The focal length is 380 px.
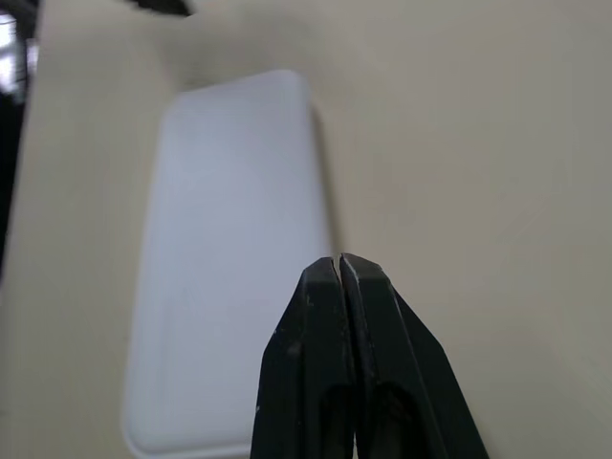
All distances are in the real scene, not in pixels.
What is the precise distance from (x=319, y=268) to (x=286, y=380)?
2.8cm

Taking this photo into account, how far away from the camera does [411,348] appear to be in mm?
62

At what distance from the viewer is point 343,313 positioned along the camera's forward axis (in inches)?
2.73

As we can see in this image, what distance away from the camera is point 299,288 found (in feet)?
0.25

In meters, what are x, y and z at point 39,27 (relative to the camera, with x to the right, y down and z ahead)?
(-0.245, -0.189, 0.348)

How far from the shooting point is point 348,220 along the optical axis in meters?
0.20

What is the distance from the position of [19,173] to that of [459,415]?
31.6cm

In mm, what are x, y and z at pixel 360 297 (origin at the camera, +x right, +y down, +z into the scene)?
(11, 13, 70)

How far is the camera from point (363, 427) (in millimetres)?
61

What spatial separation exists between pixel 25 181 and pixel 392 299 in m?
0.29

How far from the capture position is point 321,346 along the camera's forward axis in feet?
0.21

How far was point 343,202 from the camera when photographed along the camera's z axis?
20.1 centimetres

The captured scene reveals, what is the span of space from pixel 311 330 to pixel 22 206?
0.27 meters

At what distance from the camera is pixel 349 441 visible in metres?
0.06

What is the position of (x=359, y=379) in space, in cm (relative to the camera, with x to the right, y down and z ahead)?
(0.9, 2.5, 6.2)

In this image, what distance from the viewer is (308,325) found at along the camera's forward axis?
67 mm

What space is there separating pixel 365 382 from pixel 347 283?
0.073 feet
